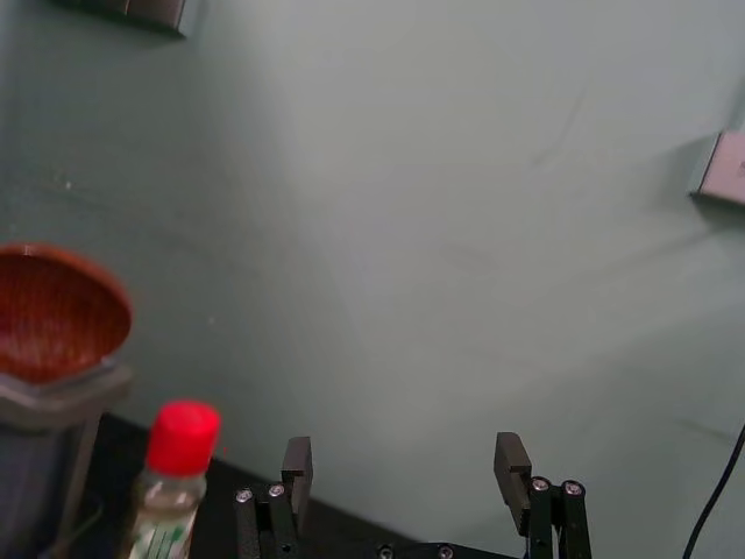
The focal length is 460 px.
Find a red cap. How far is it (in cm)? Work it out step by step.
Position in the image: (184, 430)
Edge pixels: (177, 475), (189, 402)
Apparent size = √((189 - 177)² + (475 - 402)²) = 74 px
True size ≈ 3.5 cm
Depth = focal length × true size / apparent size = 460 × 3.5 / 74 = 21.8 cm
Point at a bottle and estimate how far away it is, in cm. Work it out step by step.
Position in the image: (171, 483)
Edge pixels: (140, 476), (205, 490)
Apparent size = √((205 - 140)² + (490 - 476)²) = 66 px
True size ≈ 3.2 cm
Depth = focal length × true size / apparent size = 460 × 3.2 / 66 = 22.3 cm
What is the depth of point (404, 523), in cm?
76.2
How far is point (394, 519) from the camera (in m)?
0.764
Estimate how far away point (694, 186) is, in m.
0.643
